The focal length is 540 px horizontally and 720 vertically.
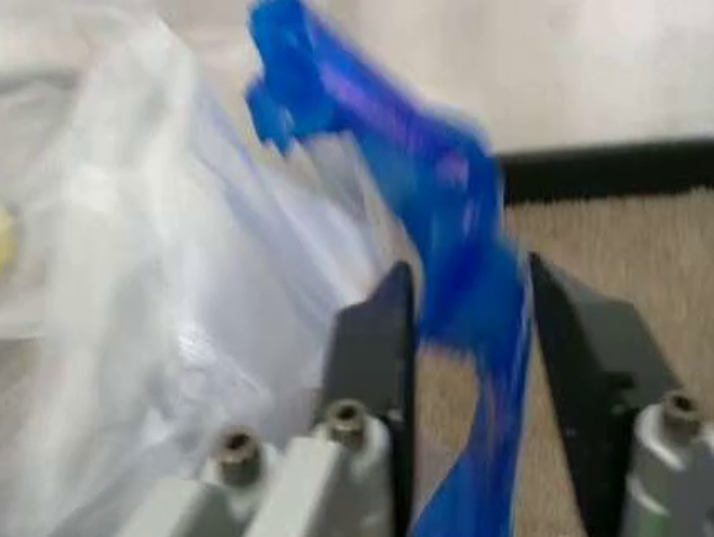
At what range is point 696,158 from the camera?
0.539m

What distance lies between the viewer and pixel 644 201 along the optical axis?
1.837 ft

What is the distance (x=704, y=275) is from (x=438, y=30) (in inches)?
12.14

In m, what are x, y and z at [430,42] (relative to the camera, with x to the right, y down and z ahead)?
(0.069, -0.156, 0.505)

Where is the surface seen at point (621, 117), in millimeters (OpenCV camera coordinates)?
(269, -115, 530)

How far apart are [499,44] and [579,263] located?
177mm

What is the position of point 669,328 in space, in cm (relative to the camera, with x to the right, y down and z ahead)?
(28.0, 4.0, 45.7)

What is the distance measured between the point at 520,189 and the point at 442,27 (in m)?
0.157

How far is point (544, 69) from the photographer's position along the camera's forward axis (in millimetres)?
511

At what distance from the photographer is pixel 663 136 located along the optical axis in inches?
21.16

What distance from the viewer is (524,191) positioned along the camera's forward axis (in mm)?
569

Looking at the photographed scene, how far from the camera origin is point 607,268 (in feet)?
1.679

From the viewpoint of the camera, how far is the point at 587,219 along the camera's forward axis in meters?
0.555

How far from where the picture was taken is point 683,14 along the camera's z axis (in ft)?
1.564

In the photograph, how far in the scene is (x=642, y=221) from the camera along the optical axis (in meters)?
0.544
